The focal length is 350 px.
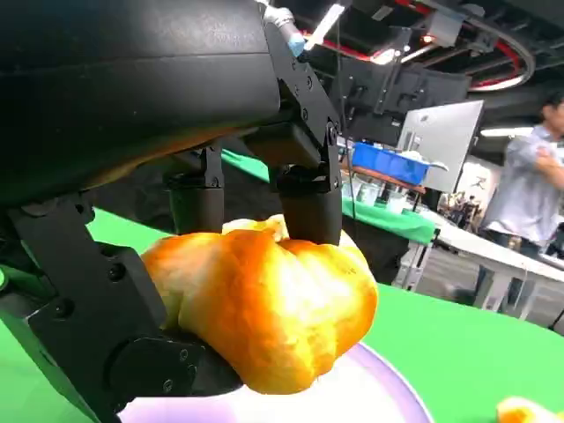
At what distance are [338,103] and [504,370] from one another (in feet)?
7.68

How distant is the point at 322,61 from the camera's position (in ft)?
19.54

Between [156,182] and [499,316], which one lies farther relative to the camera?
[156,182]

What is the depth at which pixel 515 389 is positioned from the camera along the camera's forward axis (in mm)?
332

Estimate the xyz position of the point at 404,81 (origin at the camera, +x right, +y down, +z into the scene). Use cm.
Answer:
(76.6, -86.1, 225.6)

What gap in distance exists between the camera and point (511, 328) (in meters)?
0.53

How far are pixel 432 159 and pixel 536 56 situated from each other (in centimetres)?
431.9

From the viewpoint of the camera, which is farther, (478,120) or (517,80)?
(517,80)

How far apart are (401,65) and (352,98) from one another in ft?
1.25

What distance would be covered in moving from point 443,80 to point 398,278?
163.4cm

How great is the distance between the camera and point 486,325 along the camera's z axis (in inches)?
20.14

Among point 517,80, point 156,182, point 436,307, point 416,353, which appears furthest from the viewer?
point 517,80

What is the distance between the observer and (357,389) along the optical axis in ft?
0.81

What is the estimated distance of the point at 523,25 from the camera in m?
4.09

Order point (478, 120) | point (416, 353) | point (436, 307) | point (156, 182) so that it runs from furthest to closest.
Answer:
point (478, 120), point (156, 182), point (436, 307), point (416, 353)

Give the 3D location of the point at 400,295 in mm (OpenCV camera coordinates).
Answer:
(175, 128, 532)

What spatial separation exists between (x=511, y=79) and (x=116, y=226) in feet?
19.84

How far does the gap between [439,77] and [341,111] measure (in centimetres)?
66.3

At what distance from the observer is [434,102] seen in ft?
7.10

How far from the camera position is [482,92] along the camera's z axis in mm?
5456

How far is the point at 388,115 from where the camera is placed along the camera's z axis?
92.23 inches

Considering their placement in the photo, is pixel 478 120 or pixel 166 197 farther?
pixel 478 120

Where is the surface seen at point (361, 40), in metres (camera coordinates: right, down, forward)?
(1.268, -2.933, 5.834)
